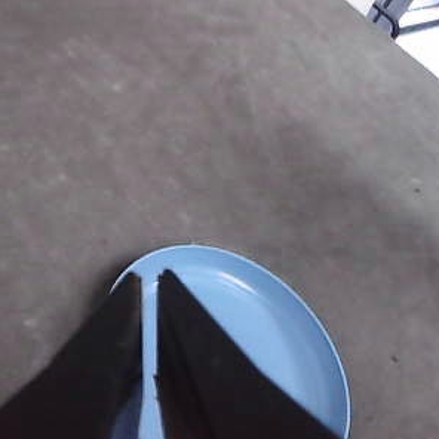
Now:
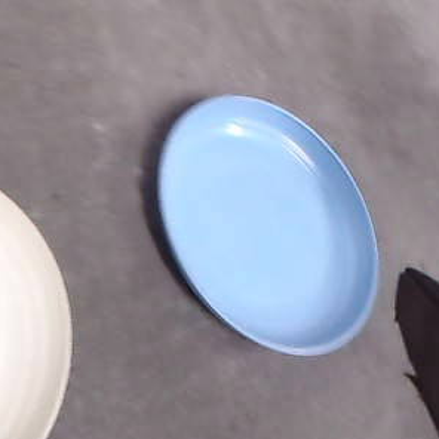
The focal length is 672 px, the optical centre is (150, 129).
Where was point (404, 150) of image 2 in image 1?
[344, 249]
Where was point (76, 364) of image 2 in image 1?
out of view
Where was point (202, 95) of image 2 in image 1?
[131, 256]
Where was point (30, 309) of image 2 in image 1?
out of view
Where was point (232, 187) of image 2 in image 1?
hidden
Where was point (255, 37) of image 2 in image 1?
[170, 183]
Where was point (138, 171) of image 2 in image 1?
hidden
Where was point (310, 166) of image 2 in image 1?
[254, 296]
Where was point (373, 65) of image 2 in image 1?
[291, 176]
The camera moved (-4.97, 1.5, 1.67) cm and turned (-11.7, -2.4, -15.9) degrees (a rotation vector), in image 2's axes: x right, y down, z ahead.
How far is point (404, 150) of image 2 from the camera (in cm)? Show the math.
Match in image 1: (344, 249)
Lens distortion: small
With the camera's turn undone = (344, 249) rotated by (11.7, 2.4, 15.9) degrees = (348, 165)
Parallax in x = 348 - 404 = -56 px
Pixels from centre = 348 - 150 = 198 px
Depth = (focal length * move right - pixels from centre * move ahead) / parallax = (672 * (-4.97) - 198 * 1.67) / (-56) = (-3339.84 - 330.66) / (-56) = -3670.5 / (-56) = 65.5 cm
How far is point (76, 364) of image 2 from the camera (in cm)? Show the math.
Match in image 1: out of view, so can't triangulate
Depth by eye ~ 40.7 cm
